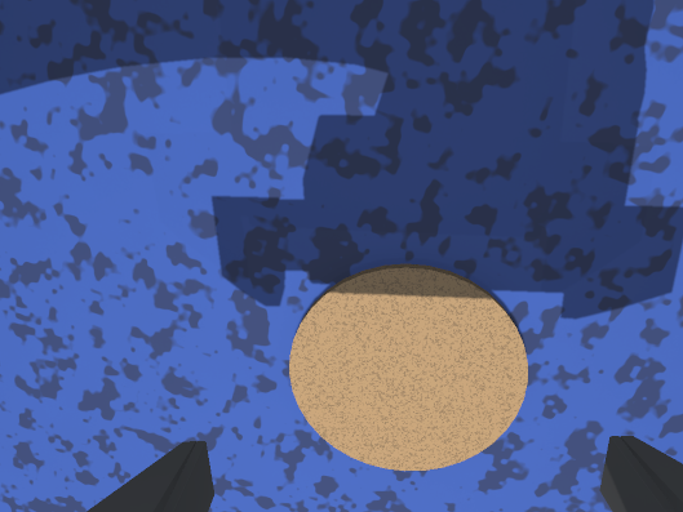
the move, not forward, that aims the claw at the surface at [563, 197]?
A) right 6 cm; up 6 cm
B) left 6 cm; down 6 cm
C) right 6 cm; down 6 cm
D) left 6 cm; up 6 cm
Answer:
A
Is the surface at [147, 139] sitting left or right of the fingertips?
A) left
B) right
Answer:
A
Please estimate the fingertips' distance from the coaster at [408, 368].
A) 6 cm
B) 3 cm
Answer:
A
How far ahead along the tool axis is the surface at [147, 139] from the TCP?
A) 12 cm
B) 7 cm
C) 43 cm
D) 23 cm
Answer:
B
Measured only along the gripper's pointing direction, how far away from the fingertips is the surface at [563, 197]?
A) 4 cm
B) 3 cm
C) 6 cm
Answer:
C
